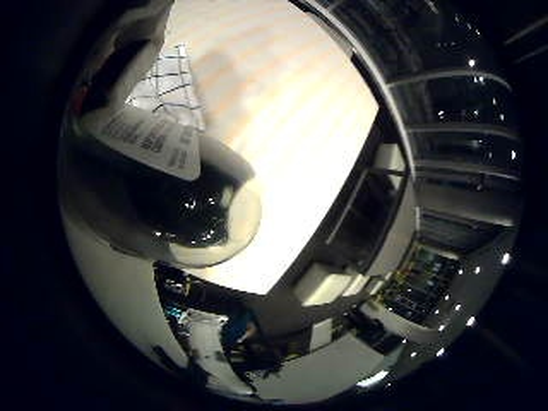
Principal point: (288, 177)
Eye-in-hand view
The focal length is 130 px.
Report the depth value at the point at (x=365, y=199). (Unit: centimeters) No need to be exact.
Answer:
Roughly 161 cm.
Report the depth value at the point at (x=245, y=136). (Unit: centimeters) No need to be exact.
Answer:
Roughly 28 cm.
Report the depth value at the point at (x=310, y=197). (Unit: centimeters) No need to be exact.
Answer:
Roughly 38 cm.
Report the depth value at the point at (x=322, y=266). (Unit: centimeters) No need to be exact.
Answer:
Roughly 127 cm.
